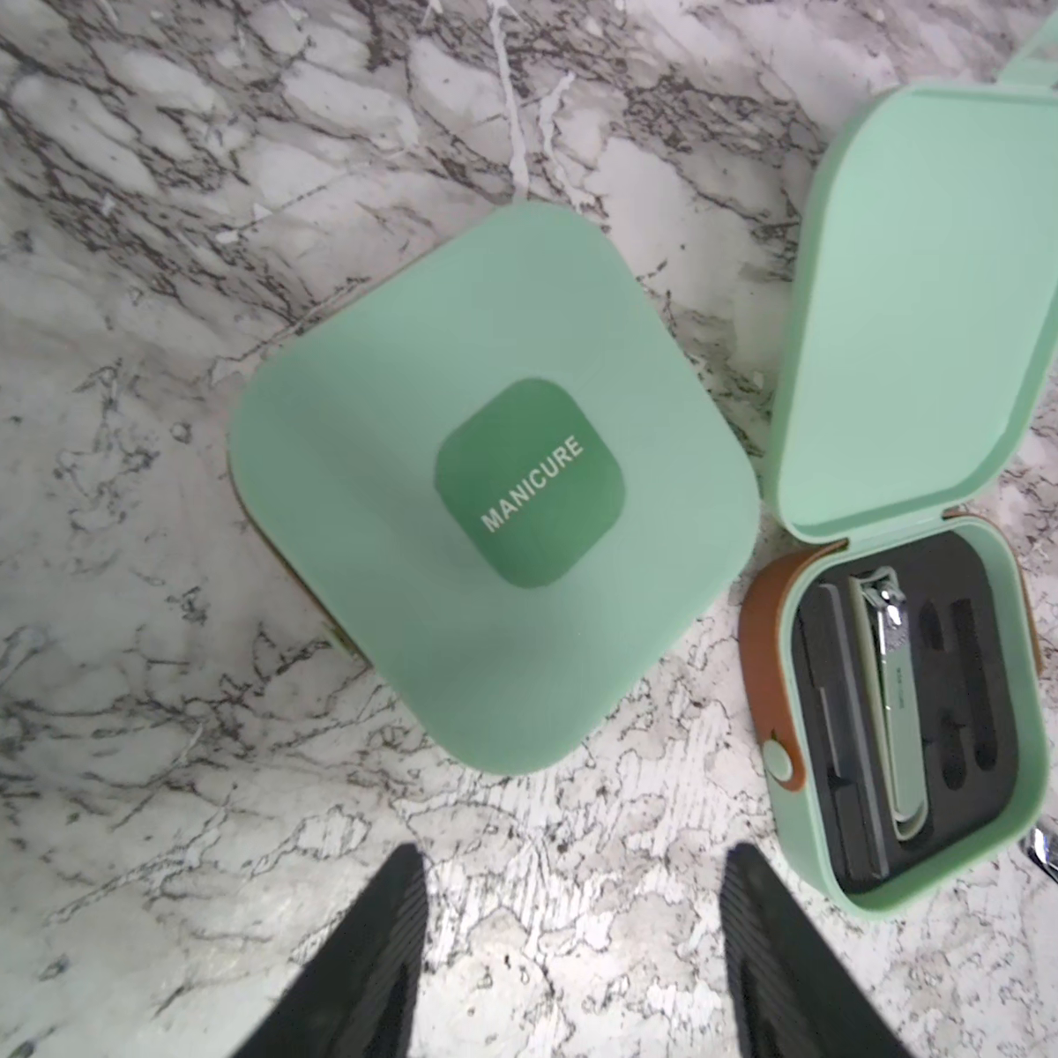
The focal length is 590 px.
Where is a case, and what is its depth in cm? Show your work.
Location: (964, 182)
Edge pixels: (868, 914), (967, 84)
Size in the image = sqrt((967 - 868)^2 + (914 - 84)^2) = 836 px
True size: about 20.8 cm
Depth = focal length * true size / size in the image = 590 * 20.8 / 836 = 14.7 cm
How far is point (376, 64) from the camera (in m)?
0.156
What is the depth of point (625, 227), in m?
0.179
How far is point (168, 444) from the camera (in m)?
0.136
